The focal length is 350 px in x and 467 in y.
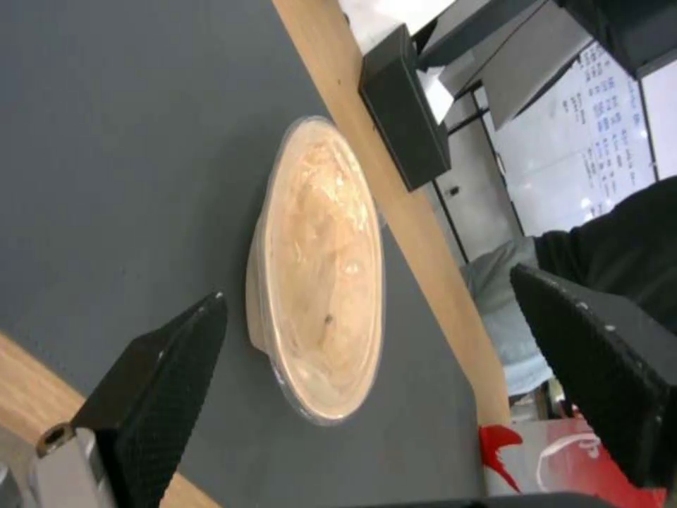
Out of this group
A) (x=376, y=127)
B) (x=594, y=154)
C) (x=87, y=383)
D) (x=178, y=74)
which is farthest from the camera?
(x=594, y=154)

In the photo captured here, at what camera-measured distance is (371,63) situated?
598mm

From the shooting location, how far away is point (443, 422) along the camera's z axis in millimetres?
524

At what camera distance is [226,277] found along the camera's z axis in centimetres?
24.8

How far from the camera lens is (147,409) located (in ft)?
0.244

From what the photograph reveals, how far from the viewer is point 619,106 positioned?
204.5cm

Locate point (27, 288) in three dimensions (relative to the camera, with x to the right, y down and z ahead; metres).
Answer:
(-0.138, 0.010, 0.152)

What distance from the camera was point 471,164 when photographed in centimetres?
263.4

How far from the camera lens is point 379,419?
374mm

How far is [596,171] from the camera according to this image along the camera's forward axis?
2.248m

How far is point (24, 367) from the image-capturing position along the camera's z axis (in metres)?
0.145

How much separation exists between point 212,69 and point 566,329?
29.4cm

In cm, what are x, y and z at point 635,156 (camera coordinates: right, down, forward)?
(190.1, -48.3, 213.6)

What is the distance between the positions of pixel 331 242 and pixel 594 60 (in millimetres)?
2428

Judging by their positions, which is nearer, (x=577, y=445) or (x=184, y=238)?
(x=184, y=238)

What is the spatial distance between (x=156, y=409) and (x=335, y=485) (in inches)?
9.67

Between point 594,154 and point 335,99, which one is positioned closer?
point 335,99

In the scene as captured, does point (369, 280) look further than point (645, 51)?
No

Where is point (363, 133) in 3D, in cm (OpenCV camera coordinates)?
(4.4, -15.1, 55.3)

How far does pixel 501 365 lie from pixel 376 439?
0.866m

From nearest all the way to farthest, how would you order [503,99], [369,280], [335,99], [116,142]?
[116,142] → [369,280] → [335,99] → [503,99]

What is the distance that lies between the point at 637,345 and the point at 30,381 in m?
0.210

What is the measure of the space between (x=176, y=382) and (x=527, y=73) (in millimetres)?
1661
